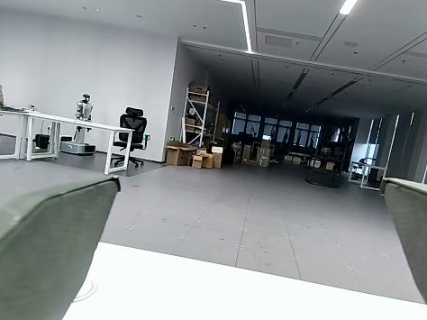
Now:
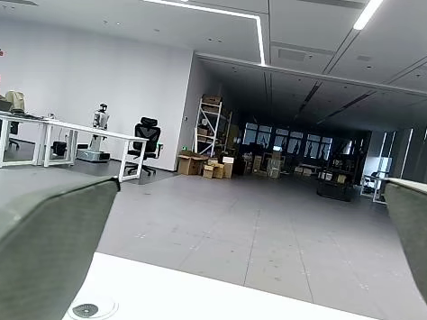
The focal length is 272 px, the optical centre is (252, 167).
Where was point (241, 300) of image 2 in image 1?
[226, 277]
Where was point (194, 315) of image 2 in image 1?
[177, 293]
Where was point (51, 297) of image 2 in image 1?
on the gripper
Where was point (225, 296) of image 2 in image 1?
[210, 273]
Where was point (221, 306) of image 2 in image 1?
[205, 283]
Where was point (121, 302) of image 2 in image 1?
[103, 282]
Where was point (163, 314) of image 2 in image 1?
[146, 292]
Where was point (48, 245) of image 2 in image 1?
on the gripper
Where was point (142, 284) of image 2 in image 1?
[125, 265]
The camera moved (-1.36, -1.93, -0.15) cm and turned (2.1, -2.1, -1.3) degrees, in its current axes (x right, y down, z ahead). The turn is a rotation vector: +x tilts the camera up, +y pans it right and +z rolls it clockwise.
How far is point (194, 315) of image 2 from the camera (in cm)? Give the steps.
Same point in image 1: (177, 293)
Lens distortion: small
Corrected for the turn = (177, 293) rotated by (-2.1, 2.1, 1.3) degrees = (183, 302)
Disparity in y = 302 - 315 = -13 px
Pixels from centre = 302 - 167 = 135 px
Depth = (focal length * move down - pixels from centre * move ahead) / disparity = (272 * (-1.93) - 135 * (-0.15)) / (-13) = (-524.96 - (-20.25)) / (-13) = -504.71 / (-13) = 38.8 cm
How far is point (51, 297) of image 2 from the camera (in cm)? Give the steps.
Same point in image 1: it moves with the camera, so can't triangulate
Depth: about 6.3 cm
